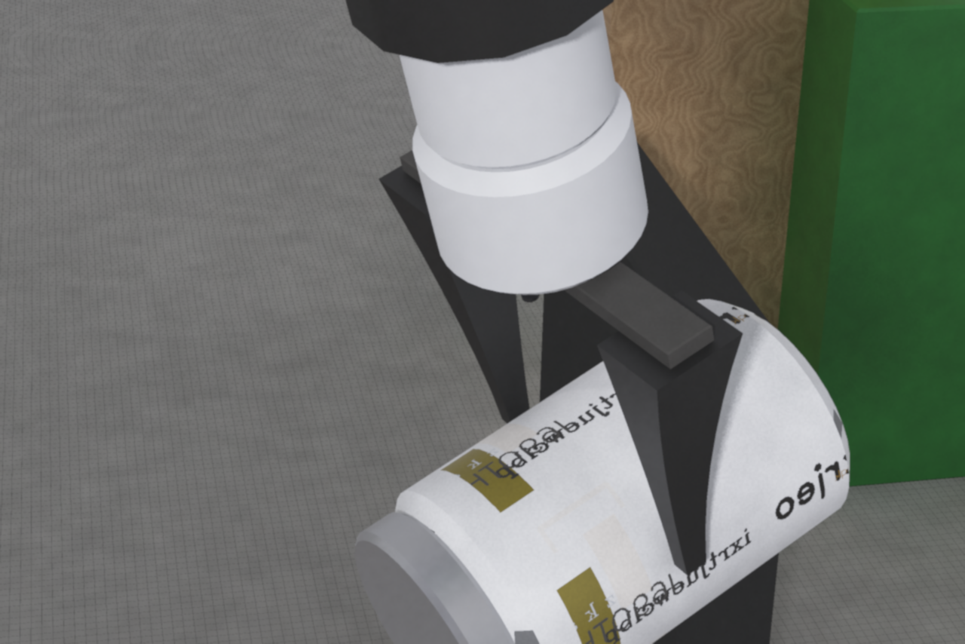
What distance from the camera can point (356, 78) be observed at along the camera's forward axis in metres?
4.402

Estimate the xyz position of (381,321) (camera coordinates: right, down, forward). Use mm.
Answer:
(-165, -1, 3328)

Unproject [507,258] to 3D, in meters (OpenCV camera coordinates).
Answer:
(0.007, -0.017, 0.539)

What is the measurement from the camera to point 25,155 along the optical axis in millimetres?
3954

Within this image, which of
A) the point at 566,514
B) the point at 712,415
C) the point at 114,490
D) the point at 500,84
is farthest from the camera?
the point at 114,490

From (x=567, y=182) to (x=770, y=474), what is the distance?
0.478 feet

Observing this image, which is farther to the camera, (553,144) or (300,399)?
(300,399)

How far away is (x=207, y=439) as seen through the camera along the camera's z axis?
296.4 centimetres

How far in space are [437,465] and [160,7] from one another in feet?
7.389

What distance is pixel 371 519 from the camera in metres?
2.774

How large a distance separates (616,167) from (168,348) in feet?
9.009

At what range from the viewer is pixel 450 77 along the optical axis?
50.6 cm

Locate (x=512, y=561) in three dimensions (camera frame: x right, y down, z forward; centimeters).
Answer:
(0.9, 7.0, 59.4)

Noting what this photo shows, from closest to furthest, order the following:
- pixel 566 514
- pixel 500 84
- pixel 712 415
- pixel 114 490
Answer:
1. pixel 500 84
2. pixel 712 415
3. pixel 566 514
4. pixel 114 490

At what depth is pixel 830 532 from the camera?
2.772 metres

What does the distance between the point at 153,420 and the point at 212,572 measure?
0.429 metres

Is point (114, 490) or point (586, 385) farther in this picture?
point (114, 490)

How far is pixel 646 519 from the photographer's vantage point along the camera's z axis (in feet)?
1.991

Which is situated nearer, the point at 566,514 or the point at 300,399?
the point at 566,514

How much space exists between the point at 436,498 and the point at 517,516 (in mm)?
27

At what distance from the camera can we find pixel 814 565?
8.846ft

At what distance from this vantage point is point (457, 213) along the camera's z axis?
536 mm

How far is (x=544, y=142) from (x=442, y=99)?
0.093 ft
